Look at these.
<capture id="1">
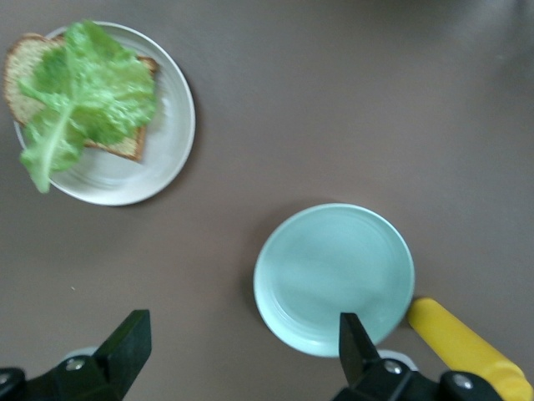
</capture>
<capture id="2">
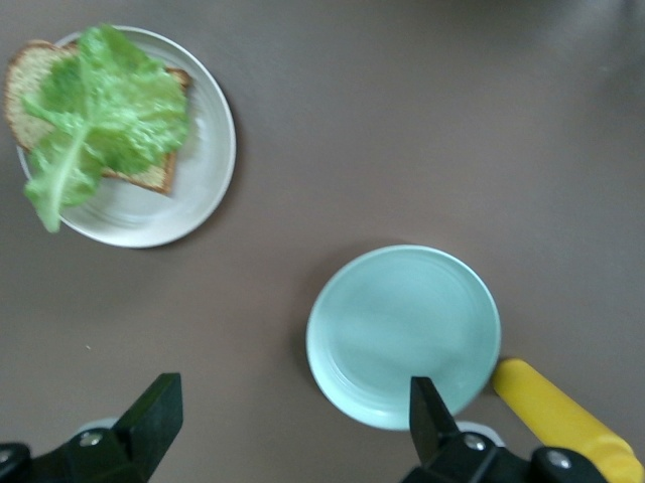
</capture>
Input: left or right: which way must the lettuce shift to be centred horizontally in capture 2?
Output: right
